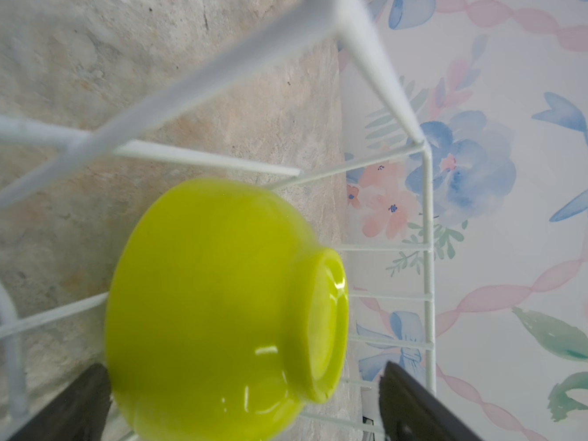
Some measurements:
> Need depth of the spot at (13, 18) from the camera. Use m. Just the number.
0.085
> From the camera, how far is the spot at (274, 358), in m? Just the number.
0.087
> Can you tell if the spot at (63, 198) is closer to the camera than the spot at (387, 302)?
yes
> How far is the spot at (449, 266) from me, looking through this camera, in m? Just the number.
0.519
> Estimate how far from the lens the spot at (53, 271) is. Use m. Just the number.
0.097
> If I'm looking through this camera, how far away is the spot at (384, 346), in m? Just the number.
0.585
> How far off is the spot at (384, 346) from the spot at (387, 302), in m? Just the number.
0.081
